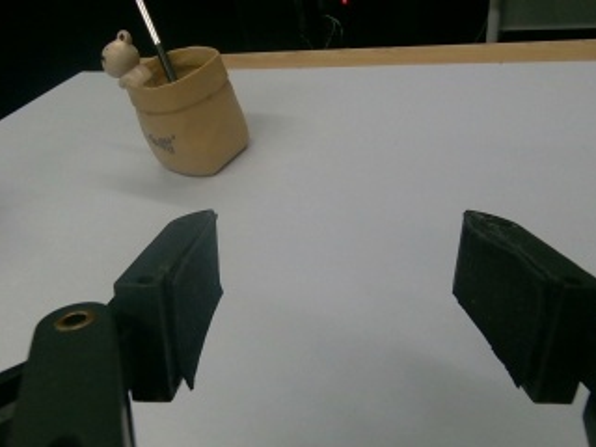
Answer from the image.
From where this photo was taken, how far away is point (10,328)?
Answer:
24.4 centimetres.
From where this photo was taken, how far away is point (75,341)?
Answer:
6.3 centimetres.
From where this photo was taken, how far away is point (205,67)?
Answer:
27.5 centimetres.
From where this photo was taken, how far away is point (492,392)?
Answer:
15.2 centimetres.
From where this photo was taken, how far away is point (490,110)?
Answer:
29.2 centimetres.
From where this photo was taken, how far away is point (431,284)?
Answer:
19.5 centimetres.
